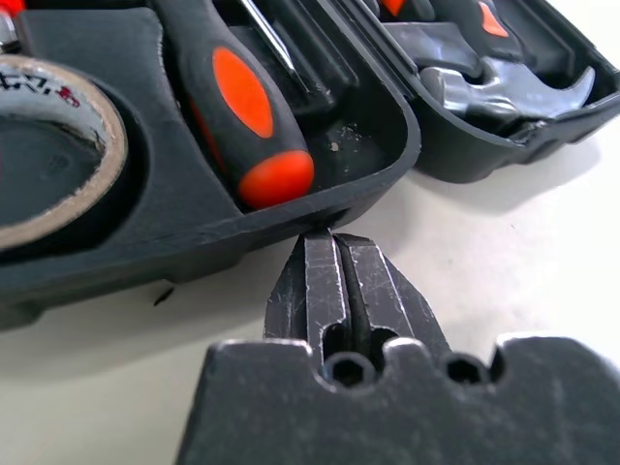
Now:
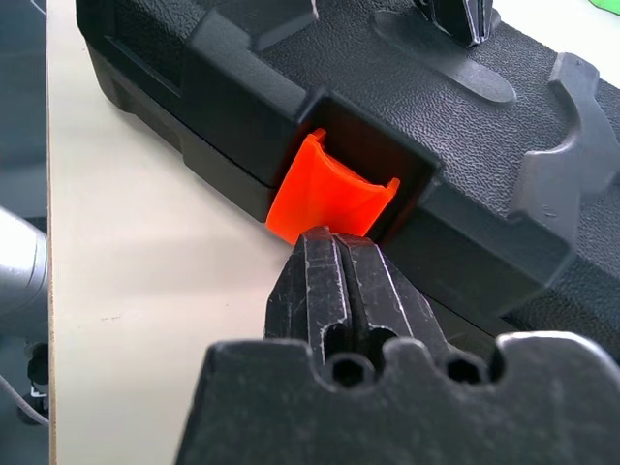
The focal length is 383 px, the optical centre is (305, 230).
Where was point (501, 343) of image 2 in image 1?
on the gripper
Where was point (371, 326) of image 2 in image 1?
on the gripper
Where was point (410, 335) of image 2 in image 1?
on the gripper
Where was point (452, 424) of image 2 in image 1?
on the gripper
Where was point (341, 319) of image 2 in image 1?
on the gripper
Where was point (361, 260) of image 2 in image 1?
on the gripper
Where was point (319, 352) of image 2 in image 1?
on the gripper
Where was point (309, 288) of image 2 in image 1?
on the gripper
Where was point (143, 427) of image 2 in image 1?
out of view
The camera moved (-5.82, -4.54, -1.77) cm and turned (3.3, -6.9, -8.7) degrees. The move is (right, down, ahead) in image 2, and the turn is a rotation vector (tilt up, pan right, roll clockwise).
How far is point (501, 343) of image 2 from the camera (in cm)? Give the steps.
Match in image 1: it moves with the camera, so can't triangulate
Depth ~ 5.3 cm
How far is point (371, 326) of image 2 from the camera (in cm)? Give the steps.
Match in image 1: it moves with the camera, so can't triangulate
Depth ~ 6.1 cm
